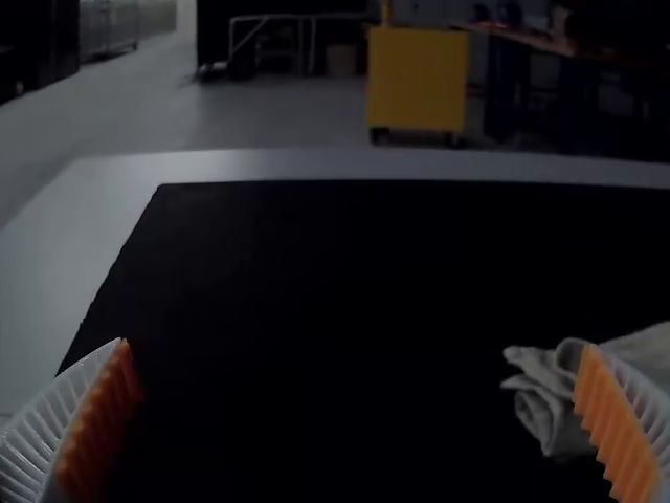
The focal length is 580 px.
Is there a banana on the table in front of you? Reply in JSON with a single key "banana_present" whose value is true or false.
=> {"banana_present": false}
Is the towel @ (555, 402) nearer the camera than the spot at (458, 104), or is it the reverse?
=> The towel @ (555, 402)
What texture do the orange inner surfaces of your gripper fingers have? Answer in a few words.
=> Ridged, with saw-like teeth
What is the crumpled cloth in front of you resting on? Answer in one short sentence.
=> The cloth is resting on the black surface of the table.
